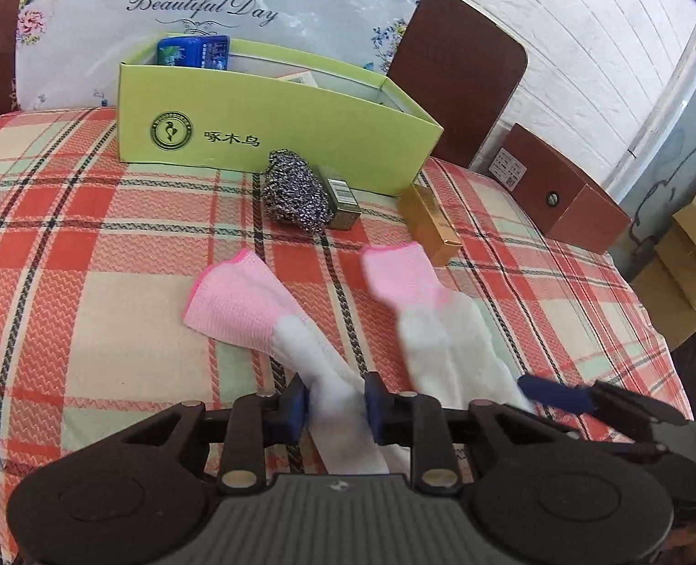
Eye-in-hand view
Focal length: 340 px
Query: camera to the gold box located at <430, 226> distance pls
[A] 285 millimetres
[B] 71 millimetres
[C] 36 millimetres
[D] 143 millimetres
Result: A
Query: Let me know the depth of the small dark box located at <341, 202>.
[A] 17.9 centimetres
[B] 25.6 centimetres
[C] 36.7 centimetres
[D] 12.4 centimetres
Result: B
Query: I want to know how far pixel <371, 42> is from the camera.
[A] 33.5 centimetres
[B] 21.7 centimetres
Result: A
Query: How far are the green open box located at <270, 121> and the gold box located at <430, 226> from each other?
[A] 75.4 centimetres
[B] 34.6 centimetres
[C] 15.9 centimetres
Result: C
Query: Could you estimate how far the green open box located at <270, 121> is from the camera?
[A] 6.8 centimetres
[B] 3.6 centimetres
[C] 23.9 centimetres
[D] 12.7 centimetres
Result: C
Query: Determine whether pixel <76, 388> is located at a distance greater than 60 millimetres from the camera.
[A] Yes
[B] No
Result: A
